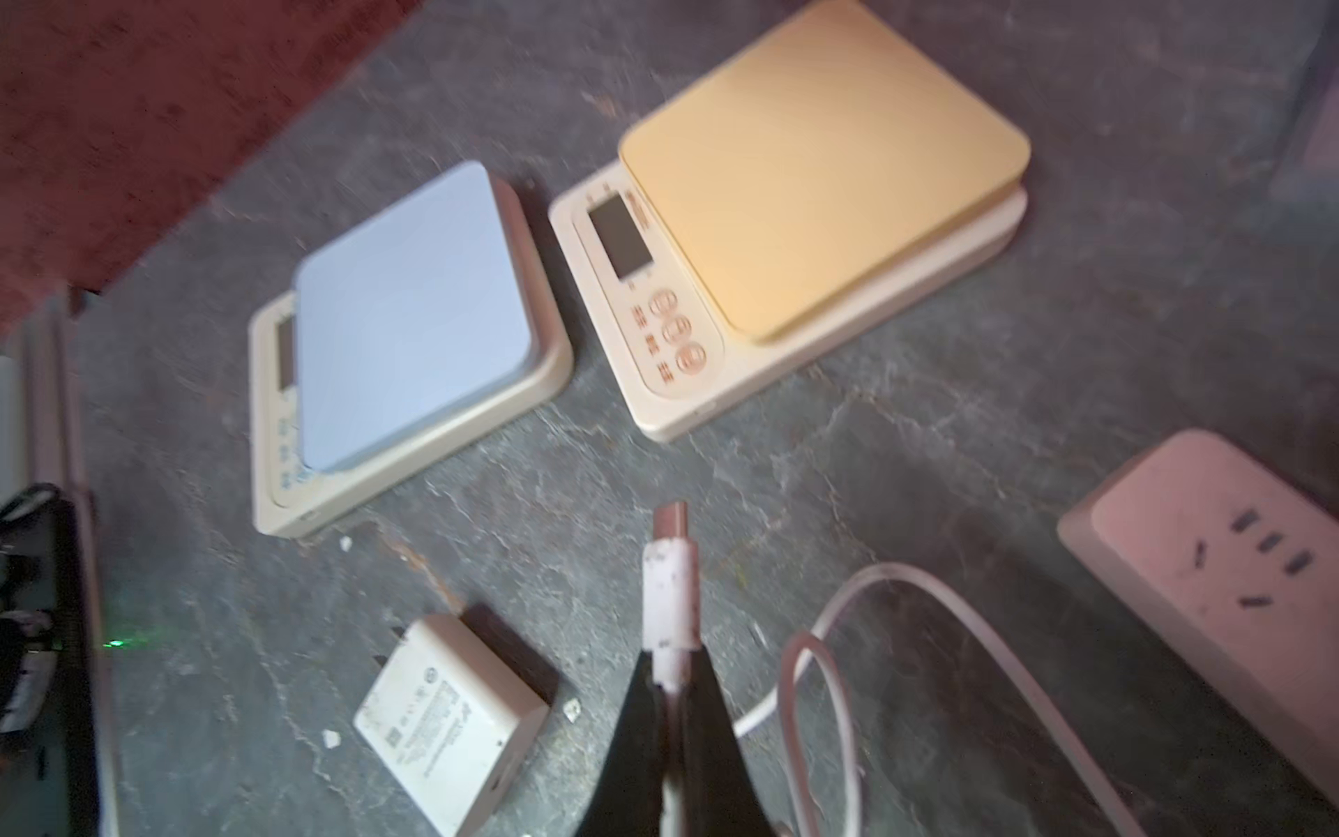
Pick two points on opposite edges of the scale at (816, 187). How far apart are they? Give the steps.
True size ≈ 13.6 cm
Edges: (712, 72), (860, 332)
Size in the image = √((860 − 712)² + (332 − 72)²) = 299 px
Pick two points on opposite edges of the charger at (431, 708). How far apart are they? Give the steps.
True size ≈ 6.4 cm
Edges: (385, 664), (509, 784)
Size in the image = √((509 − 385)² + (784 − 664)²) = 173 px
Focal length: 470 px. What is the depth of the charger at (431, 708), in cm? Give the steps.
Depth = focal length × true size / size in the image = 470 × 6.4 / 173 = 17.4 cm
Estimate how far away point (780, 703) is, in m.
0.161
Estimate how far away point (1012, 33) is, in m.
0.225
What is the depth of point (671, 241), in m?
0.198
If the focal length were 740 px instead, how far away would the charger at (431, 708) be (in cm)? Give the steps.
Depth = focal length × true size / size in the image = 740 × 6.4 / 173 = 27.4 cm
